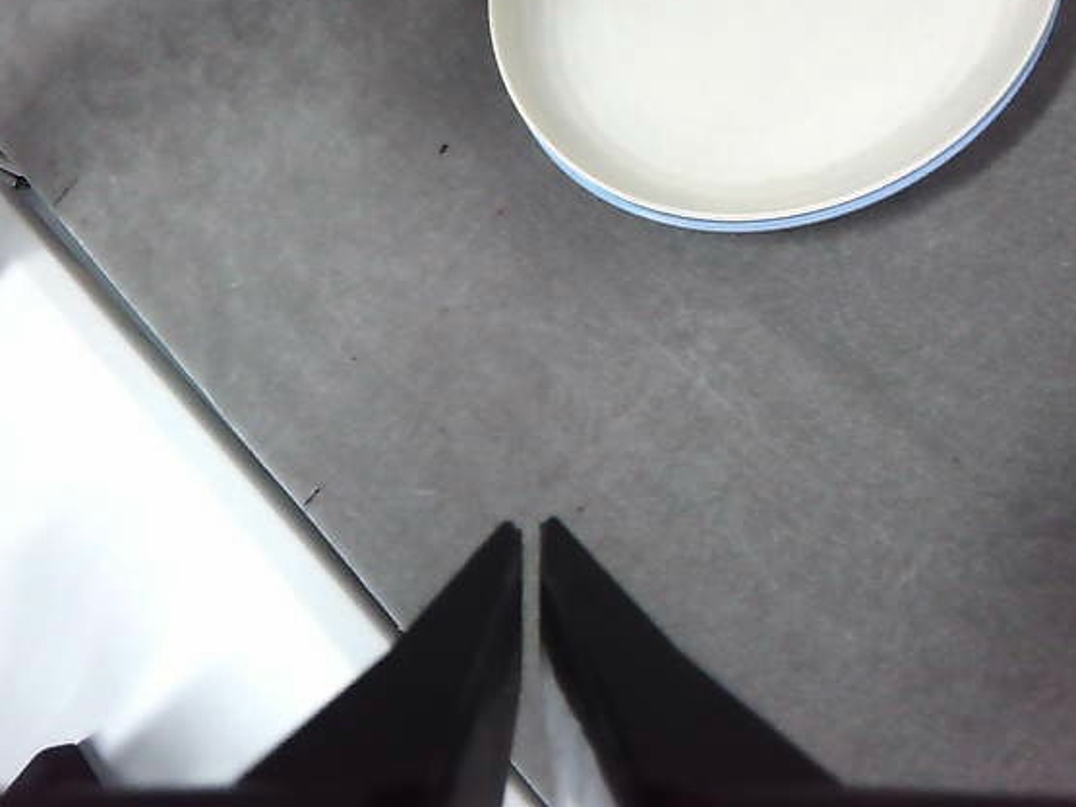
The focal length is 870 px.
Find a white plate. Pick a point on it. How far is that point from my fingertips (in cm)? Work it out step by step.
Where the fingertips would meet: pixel (533, 549), depth ≈ 12.3 cm
White plate: pixel (736, 53), depth ≈ 33.6 cm
Forward = object depth − fingertip depth = 33.6 − 12.3 = 21.3 cm
Right of the fingertips ≈ 8.0 cm
Down from the fingertips ≈ -14.0 cm
Straight-line distance = √(forward² + right² + down²) = √(21.3² + 8.0² + (-14.0)²) = 26.7 cm
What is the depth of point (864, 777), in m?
0.27
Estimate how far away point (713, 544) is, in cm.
30.2
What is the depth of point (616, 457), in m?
0.32
